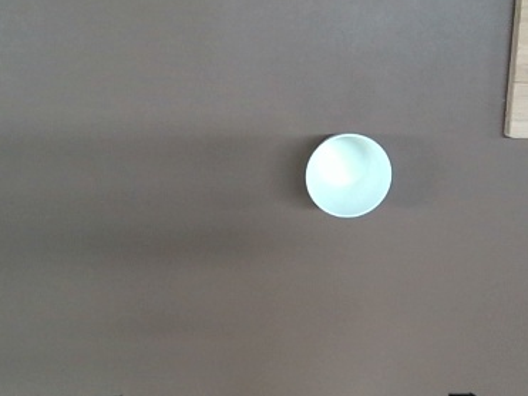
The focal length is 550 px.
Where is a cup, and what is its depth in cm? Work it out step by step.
Pixel: (349, 168)
Endpoints: (306, 175), (392, 175)
Apparent span = 392 - 306 = 86 px
Actual span ~ 8.3 cm
Distance = focal length * actual span / apparent span = 550 * 8.3 / 86 = 53.1 cm
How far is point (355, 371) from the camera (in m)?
0.632
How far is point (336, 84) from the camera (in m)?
0.554
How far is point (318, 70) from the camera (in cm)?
54.9
